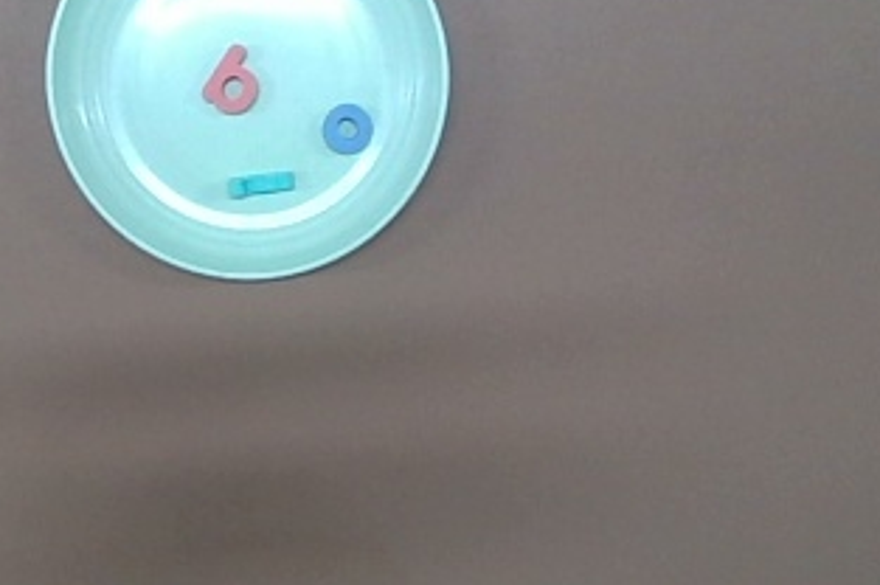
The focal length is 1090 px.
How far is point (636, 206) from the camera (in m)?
0.568
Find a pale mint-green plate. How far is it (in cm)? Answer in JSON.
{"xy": [260, 164], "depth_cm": 55.8}
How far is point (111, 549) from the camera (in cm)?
59.3
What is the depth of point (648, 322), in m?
0.575
